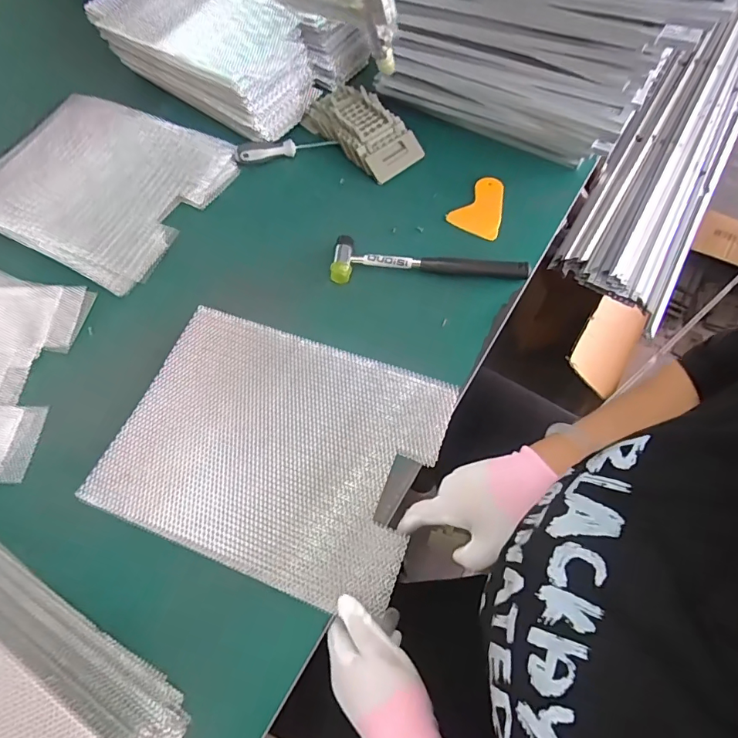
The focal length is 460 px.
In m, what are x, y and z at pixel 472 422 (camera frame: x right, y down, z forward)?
(0.141, 0.073, 0.618)

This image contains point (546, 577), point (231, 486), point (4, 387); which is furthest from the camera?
point (4, 387)

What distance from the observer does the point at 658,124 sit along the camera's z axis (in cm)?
83.2

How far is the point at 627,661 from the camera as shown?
23.4 centimetres

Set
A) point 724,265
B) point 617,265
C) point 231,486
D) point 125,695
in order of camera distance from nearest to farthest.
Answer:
point 125,695, point 231,486, point 617,265, point 724,265

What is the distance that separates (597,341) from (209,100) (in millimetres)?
779

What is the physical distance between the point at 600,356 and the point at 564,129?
432 mm

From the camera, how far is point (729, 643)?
0.220 metres

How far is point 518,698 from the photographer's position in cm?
26.4

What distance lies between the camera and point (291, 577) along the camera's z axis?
1.416 feet

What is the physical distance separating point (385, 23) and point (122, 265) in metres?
0.476

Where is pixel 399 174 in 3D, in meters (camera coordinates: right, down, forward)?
(0.043, -0.275, 0.644)

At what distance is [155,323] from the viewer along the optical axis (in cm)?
57.4

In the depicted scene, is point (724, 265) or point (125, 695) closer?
point (125, 695)

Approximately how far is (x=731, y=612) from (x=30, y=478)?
23.80 inches

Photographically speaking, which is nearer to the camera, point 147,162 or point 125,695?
point 125,695

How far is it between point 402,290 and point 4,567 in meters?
0.511

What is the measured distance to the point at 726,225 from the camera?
1010mm

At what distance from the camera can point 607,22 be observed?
472 mm

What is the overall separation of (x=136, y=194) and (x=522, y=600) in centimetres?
67.8

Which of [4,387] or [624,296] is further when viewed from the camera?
[624,296]

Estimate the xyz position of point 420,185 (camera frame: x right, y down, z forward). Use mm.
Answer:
(73, -261, 648)

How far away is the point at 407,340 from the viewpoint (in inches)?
24.19
